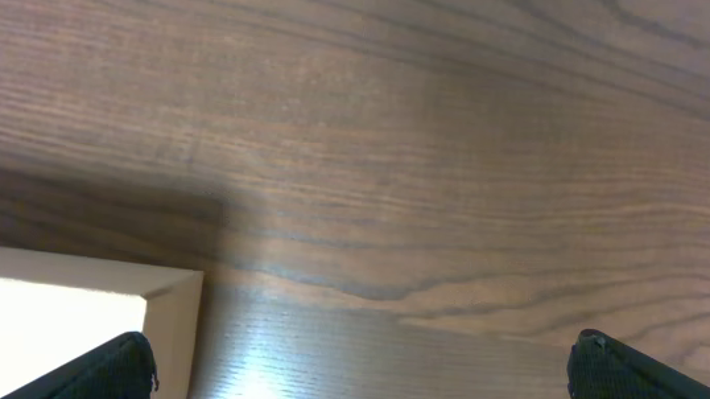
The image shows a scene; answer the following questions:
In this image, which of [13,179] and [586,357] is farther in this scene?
[13,179]

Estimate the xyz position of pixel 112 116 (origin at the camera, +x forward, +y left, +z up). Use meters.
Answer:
(0.311, 0.175, 0.060)

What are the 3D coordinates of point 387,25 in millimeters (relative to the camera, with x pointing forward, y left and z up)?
(324, -24, 131)

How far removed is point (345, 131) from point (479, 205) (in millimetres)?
114

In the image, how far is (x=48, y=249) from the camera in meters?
0.303

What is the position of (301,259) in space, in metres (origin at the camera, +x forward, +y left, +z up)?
(0.311, 0.039, -0.044)

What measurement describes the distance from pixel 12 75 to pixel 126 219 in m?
0.132

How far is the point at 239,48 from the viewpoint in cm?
31.8

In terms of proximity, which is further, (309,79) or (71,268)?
(309,79)

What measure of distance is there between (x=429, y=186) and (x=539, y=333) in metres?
0.137

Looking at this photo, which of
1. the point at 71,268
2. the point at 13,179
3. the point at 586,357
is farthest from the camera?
the point at 13,179

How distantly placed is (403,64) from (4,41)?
28.9 centimetres

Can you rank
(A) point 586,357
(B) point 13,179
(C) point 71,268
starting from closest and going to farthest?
(A) point 586,357 < (C) point 71,268 < (B) point 13,179

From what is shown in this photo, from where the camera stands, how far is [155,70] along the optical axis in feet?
1.031

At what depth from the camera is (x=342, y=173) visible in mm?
316

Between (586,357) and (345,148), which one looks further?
(345,148)

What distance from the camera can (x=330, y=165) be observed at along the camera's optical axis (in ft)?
1.037

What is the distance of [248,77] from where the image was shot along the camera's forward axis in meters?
0.317

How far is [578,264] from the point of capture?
32.0 cm

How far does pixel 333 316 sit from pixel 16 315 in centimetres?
18.3

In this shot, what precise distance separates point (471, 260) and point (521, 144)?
0.315 ft

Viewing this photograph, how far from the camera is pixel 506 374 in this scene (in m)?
0.313

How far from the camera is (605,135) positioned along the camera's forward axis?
32.7 cm
